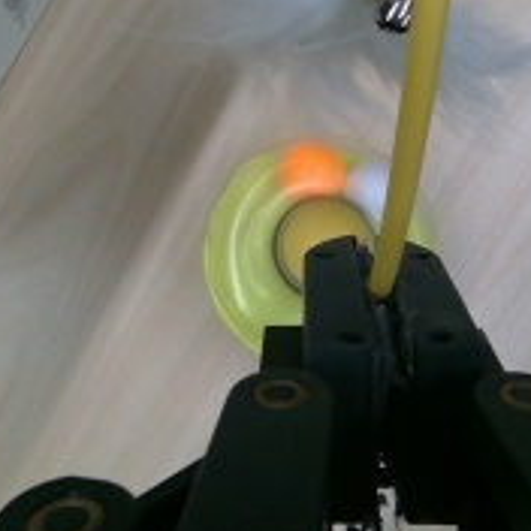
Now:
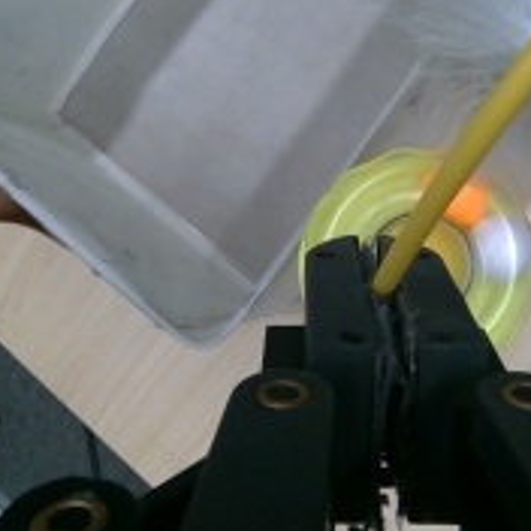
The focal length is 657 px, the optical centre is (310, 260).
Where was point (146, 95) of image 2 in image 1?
out of view
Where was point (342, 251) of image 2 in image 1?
on the gripper
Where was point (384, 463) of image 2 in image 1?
on the gripper
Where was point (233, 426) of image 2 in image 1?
on the gripper
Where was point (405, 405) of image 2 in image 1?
on the gripper
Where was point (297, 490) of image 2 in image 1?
on the gripper
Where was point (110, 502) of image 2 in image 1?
on the gripper
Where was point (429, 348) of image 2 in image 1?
on the gripper
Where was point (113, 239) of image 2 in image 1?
out of view
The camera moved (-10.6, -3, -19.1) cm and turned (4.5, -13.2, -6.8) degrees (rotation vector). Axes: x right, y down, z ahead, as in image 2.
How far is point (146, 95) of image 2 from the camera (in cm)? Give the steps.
Match in image 1: out of view, so can't triangulate
Depth ≈ 53.2 cm
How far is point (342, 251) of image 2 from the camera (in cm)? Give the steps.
Match in image 1: it moves with the camera, so can't triangulate
Depth ≈ 13.9 cm
